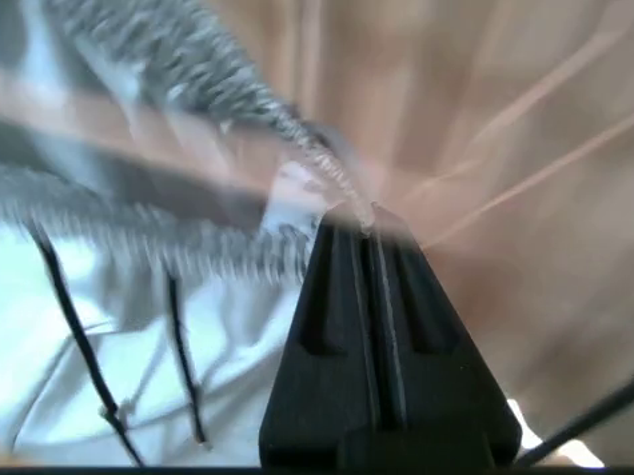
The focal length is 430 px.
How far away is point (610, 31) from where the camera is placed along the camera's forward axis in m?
0.469

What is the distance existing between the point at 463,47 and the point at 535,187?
0.819ft

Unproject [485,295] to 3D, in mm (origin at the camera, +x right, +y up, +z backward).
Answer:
(356, -123, -902)

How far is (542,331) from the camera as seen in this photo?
89.9 cm

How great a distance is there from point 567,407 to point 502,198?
0.634m

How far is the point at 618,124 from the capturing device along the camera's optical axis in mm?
538

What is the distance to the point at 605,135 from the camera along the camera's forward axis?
556 millimetres

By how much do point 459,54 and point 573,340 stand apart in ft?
2.138

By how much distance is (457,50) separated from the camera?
0.567 meters

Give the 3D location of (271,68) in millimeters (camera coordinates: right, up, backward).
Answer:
(-78, 291, -748)

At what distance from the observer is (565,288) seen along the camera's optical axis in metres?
0.783

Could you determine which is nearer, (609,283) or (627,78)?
(627,78)

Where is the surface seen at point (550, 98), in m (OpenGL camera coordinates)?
(0.307, 0.183, -0.555)

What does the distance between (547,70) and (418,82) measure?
17.2 cm

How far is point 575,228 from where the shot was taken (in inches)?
26.76

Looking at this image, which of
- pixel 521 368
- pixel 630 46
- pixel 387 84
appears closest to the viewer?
pixel 630 46

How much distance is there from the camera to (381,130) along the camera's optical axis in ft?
2.372

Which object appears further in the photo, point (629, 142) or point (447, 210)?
point (447, 210)

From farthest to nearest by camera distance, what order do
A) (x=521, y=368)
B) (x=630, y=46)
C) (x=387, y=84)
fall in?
(x=521, y=368) > (x=387, y=84) > (x=630, y=46)

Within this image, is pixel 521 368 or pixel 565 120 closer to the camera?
pixel 565 120

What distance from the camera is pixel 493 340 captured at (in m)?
1.000

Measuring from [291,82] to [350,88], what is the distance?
112mm
